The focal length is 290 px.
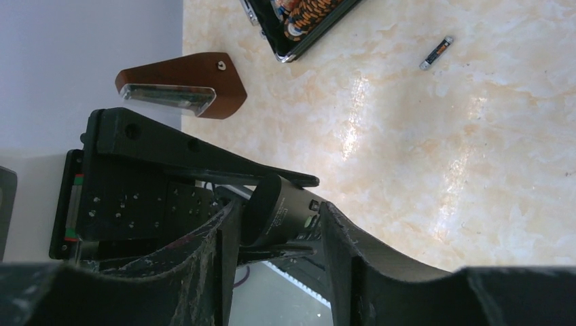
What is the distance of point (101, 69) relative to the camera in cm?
59.0

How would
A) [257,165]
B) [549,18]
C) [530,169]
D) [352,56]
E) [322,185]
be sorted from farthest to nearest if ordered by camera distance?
[322,185], [352,56], [530,169], [549,18], [257,165]

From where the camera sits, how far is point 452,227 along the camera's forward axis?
14.39 inches

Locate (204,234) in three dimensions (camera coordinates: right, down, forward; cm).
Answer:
(-2.7, 2.3, 9.6)

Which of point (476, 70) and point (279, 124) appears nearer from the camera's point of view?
point (476, 70)

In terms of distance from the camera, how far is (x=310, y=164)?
1.595 feet

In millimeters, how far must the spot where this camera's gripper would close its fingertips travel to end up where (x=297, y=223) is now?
30

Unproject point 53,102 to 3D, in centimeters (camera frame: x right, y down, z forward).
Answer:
(-44.2, -11.7, 54.6)

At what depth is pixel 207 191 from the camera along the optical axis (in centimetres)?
20.7

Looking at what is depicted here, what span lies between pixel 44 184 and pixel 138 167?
39 mm

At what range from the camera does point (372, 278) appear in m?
0.062

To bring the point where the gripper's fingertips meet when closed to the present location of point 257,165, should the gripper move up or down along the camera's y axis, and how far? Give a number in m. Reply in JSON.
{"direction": "up", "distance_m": 0.020}

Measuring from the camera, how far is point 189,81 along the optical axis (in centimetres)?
48.1

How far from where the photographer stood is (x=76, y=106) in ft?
1.893

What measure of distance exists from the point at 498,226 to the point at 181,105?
0.483 meters

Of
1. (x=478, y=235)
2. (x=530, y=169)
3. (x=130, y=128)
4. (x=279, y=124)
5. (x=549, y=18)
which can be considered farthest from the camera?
(x=279, y=124)

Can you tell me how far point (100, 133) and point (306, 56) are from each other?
373 mm

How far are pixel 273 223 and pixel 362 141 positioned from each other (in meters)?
0.295

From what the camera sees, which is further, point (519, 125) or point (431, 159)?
point (431, 159)

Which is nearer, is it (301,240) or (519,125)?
(301,240)

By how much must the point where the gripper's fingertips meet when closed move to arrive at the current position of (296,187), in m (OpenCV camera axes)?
(0.009, -0.007, 0.019)

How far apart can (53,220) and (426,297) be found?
15.1 centimetres

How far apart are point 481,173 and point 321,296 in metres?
0.329

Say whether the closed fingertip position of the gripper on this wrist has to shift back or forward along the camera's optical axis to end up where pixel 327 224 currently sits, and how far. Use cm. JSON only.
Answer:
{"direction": "back", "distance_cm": 2.6}

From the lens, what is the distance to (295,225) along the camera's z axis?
0.173m

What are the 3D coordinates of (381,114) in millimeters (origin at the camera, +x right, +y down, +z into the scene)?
(126, -68, 396)

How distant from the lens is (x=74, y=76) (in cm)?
55.9
